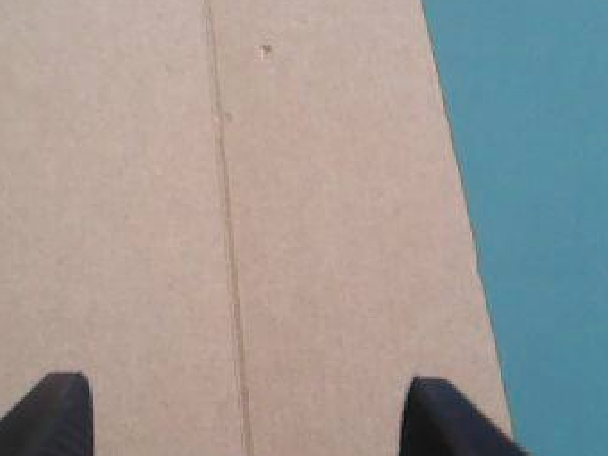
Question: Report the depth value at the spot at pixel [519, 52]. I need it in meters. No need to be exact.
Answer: Roughly 0.41 meters

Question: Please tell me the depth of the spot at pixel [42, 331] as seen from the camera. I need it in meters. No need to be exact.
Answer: Roughly 0.32 meters

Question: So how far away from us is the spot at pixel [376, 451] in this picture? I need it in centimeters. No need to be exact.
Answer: Roughly 33 centimeters

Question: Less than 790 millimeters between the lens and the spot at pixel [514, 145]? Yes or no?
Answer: Yes

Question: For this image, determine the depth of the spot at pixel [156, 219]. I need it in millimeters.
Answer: Roughly 354 millimeters

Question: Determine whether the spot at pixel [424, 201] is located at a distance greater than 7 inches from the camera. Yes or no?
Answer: Yes

